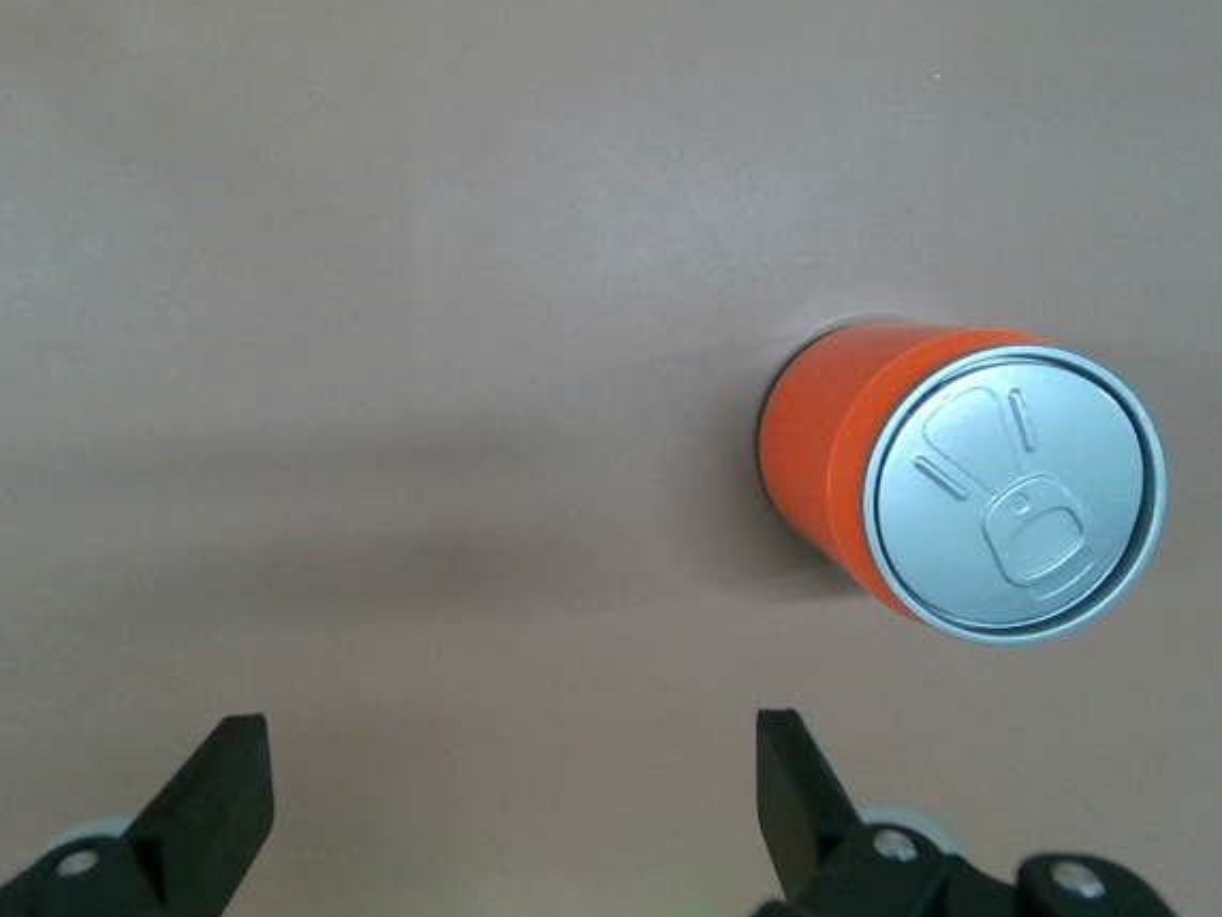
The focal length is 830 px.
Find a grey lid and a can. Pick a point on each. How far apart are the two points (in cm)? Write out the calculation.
Grey lid: at (1017, 473), depth ≈ 44.1 cm
Can: at (975, 471), depth ≈ 44.1 cm
Offset in the image plane ≈ 2.3 cm
Depth offset = 44.1 - 44.1 = 0.0 cm
Total distance = sqrt(offset in the image plane^2 + depth offset^2) = sqrt(2.3^2 + 0.0^2) = 2.3 cm
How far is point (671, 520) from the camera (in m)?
0.652
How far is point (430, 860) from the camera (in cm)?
69.2
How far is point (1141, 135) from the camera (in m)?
0.613
